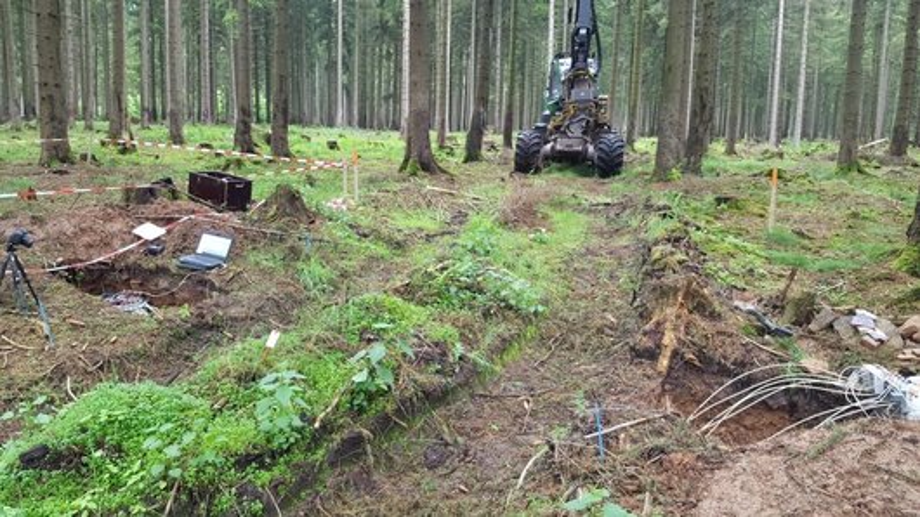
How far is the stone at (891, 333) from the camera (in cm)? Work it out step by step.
Endpoints: (888, 319), (888, 349)
True span ≈ 24.6 cm
Span in pixels = 349 - 319 = 30 px
Focal length ≈ 720 px
Depth = focal length * true span / span in pixels = 720 * 24.6 / 30 = 590.4 cm
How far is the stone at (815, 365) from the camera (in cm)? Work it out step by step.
Endpoints: (798, 362), (829, 370)
True span ≈ 23.4 cm
Span in pixels = sqrt((829 - 798)^2 + (370 - 362)^2) = 32 px
Depth = focal length * true span / span in pixels = 720 * 23.4 / 32 = 526.5 cm
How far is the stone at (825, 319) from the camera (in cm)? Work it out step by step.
Endpoints: (832, 309), (812, 332)
True span ≈ 26.6 cm
Span in pixels = sqrt((832 - 812)^2 + (332 - 309)^2) = 30 px
Depth = focal length * true span / span in pixels = 720 * 26.6 / 30 = 638.4 cm
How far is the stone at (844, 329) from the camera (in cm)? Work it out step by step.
Endpoints: (839, 315), (850, 343)
True span ≈ 25.6 cm
Span in pixels = sqrt((850 - 839)^2 + (343 - 315)^2) = 30 px
Depth = focal length * true span / span in pixels = 720 * 25.6 / 30 = 614.4 cm
